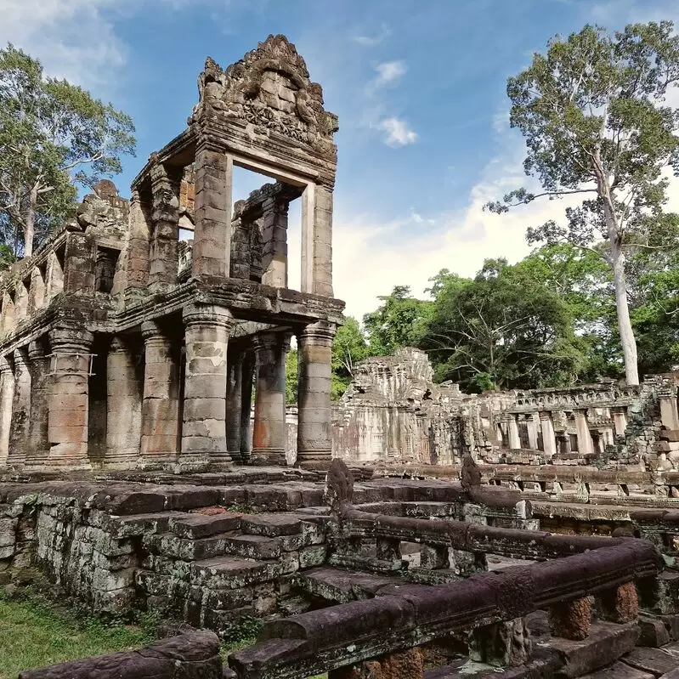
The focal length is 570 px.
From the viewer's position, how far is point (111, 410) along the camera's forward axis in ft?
43.5

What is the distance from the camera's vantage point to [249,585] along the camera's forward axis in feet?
17.1

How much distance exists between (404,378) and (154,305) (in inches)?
822

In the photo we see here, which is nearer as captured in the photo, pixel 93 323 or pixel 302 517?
pixel 302 517

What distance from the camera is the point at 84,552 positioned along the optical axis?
22.0ft

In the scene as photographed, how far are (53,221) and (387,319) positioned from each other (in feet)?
99.2

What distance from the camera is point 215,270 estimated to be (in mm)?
10294

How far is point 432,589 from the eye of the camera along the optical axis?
2962mm

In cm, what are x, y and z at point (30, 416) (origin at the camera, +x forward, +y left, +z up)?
(1501, 821, -205)

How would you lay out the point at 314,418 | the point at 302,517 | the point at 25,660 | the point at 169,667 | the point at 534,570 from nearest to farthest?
the point at 169,667 → the point at 534,570 → the point at 25,660 → the point at 302,517 → the point at 314,418

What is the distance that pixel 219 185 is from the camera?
1056 centimetres

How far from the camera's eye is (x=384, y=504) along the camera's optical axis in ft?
25.4

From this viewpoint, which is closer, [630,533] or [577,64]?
[630,533]

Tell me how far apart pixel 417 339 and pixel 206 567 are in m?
40.6

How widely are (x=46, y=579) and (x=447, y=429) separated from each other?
2221 cm

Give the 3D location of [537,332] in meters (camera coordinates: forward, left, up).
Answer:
(40.35, -14.12, 0.48)

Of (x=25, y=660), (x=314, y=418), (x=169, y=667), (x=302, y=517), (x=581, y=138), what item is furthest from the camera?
(x=581, y=138)

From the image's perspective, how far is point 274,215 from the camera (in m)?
13.6

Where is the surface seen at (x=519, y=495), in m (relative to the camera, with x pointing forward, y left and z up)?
(9.16, -2.92, -2.52)

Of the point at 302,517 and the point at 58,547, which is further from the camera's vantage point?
the point at 58,547

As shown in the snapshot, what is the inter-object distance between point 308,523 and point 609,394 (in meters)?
21.6

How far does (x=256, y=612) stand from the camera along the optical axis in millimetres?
5173

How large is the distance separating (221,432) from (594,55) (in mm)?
28269
